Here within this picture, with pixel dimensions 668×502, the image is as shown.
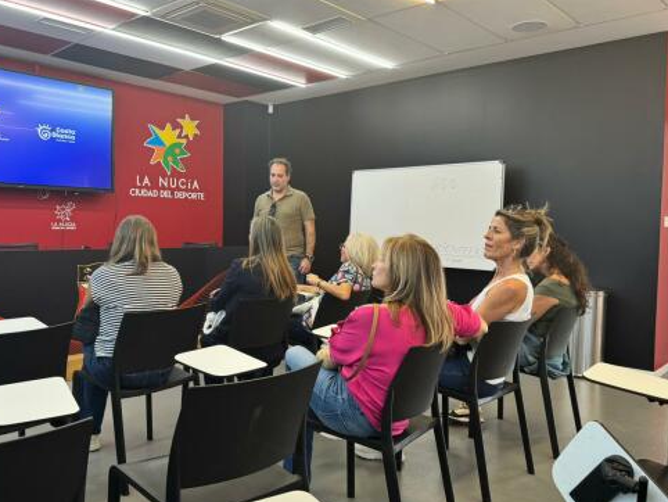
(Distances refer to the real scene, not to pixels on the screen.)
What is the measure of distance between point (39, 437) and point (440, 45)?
15.4 ft

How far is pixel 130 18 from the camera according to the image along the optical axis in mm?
4356

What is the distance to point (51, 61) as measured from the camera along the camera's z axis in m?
5.58

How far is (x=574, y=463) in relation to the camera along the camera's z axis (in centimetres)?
136

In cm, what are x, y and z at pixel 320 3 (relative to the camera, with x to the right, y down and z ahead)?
(-9, -173, 406)

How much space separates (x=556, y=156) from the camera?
5.18 meters

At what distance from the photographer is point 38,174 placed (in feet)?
18.5

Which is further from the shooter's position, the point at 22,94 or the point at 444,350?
the point at 22,94

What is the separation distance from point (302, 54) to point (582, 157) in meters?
2.61

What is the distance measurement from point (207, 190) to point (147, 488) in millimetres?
6096

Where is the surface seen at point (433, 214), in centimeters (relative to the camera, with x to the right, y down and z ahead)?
(98, -36, 580)

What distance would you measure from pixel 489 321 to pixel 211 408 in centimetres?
173

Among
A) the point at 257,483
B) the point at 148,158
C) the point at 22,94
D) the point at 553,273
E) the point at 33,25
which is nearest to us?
the point at 257,483

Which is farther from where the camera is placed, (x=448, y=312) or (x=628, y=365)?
(x=628, y=365)

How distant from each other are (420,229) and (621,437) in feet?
9.75

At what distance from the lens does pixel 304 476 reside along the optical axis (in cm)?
166

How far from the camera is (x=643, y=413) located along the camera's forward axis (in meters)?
3.75

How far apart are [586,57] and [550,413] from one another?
3.38 m

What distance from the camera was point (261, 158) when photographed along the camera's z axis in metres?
7.49

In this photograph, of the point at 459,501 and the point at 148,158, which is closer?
the point at 459,501

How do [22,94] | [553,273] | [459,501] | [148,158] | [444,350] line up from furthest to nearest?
[148,158]
[22,94]
[553,273]
[459,501]
[444,350]

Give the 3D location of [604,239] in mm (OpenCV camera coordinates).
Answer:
(2257, -98, 4943)

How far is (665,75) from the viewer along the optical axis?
466 cm
